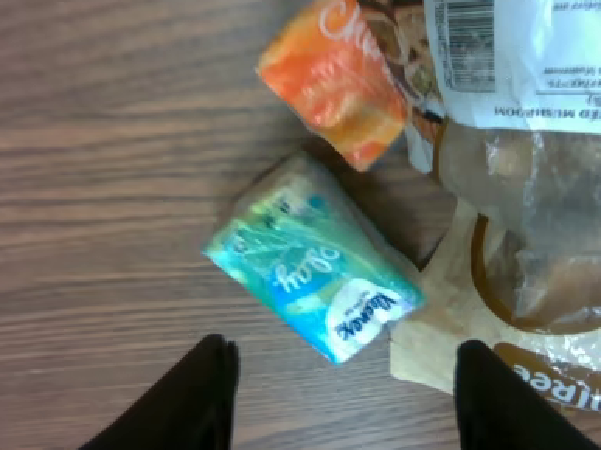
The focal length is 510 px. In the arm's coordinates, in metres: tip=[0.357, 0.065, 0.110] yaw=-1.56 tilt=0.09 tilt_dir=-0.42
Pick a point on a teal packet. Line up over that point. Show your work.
Teal packet: at (297, 245)
Going straight down, the gripper lands at: (347, 168)
Gap right in the picture ≈ -0.019 m
Gap up in the picture ≈ -0.020 m
Picture right, in the arm's axes = (cos(yaw), sin(yaw)) = (cos(-1.56), sin(-1.56)) = (0.011, -1.000)
Picture up, in the arm's axes = (-sin(yaw), cos(yaw)) = (1.000, 0.011)
Move = gap right × picture right + gap up × picture up = -0.019 × (0.011, -1.000) + (-0.020) × (1.000, 0.011) = (-0.020, 0.019) m
New position = tip + move = (0.357, 0.065) + (-0.020, 0.019) = (0.337, 0.084) m
Distance to move = √((-0.020)² + 0.019²) = 0.028 m
Lined up already (within 0.02 m)? 0.028 ≥ 0.02, so no
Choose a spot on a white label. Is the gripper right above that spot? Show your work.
White label: at (533, 31)
Going straight down, the gripper lands at: (347, 168)
Gap right in the picture ≈ 0.043 m
Gap up in the picture ≈ 0.058 m
Picture right, in the arm's axes = (cos(yaw), sin(yaw)) = (cos(-1.56), sin(-1.56)) = (0.011, -1.000)
Picture up, in the arm's axes = (-sin(yaw), cos(yaw)) = (1.000, 0.011)
Move = gap right × picture right + gap up × picture up = 0.043 × (0.011, -1.000) + 0.058 × (1.000, 0.011) = (0.058, -0.042) m
New position = tip + move = (0.357, 0.065) + (0.058, -0.042) = (0.415, 0.023) m
Distance to move = √(0.058² + (-0.042)²) = 0.072 m
Lined up (within 0.02 m)? 0.072 ≥ 0.02, so no
